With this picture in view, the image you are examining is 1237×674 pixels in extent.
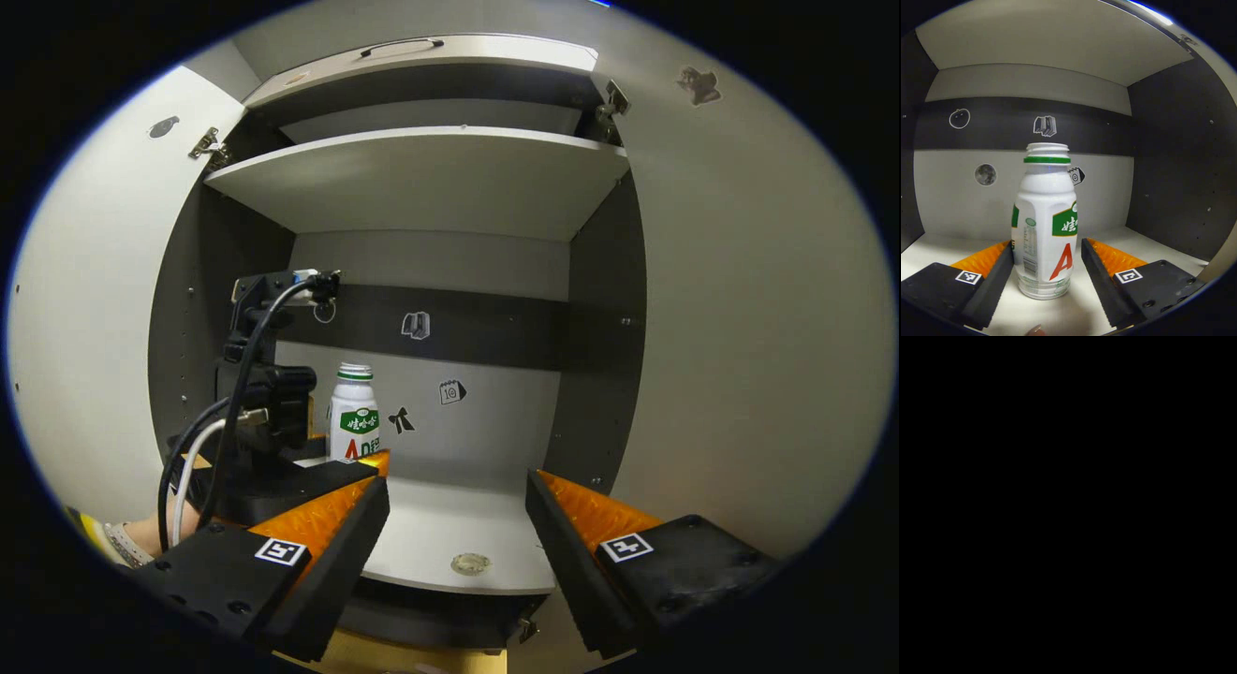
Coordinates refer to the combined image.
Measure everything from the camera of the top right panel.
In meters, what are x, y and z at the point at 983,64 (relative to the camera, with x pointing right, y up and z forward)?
(-0.171, 0.261, 0.208)

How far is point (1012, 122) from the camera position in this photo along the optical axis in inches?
9.31

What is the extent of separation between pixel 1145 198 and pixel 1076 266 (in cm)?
22.7

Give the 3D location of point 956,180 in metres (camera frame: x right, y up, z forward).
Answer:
(-0.197, -0.024, 0.208)

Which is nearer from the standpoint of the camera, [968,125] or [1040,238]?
[1040,238]

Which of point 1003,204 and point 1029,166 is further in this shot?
point 1003,204

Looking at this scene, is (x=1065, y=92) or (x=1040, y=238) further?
(x=1065, y=92)

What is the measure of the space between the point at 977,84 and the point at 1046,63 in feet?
0.53

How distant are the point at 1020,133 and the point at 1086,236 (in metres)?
0.28

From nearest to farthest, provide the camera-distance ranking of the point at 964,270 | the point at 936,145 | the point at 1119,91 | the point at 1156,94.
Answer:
1. the point at 964,270
2. the point at 936,145
3. the point at 1156,94
4. the point at 1119,91

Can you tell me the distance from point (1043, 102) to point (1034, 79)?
69mm

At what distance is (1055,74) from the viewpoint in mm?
265

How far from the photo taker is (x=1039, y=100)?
25.2 centimetres

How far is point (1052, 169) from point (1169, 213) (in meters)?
0.28

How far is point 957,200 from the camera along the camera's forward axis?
21.0cm

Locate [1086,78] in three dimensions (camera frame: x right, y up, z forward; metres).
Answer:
(0.049, 0.238, 0.291)

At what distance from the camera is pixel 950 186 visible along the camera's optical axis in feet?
0.67

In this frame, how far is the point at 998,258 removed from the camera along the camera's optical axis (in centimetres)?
8.9

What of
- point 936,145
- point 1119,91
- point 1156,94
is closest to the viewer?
point 936,145

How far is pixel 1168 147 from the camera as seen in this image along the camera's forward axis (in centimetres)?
25.5

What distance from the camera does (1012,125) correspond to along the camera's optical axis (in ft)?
0.78

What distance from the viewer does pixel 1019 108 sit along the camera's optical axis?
0.24 meters

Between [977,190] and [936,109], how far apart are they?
0.677 ft
